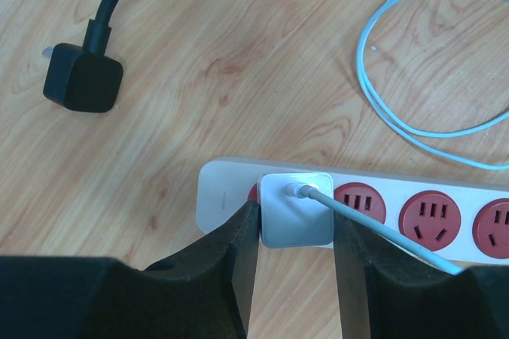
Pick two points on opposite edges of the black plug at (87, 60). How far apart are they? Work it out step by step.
Real size ~ 5.1 cm
Edges: (76, 110), (97, 21)
Apparent size = sqrt((97 - 76)**2 + (110 - 21)**2) = 91 px
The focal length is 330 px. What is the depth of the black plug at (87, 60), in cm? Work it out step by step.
Distance = focal length * real size / apparent size = 330 * 5.1 / 91 = 18.5 cm
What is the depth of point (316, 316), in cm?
22.9
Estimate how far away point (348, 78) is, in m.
0.211
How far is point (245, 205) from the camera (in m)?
0.135
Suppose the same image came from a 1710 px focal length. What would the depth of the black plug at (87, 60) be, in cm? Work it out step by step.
Distance = focal length * real size / apparent size = 1710 * 5.1 / 91 = 95.8 cm
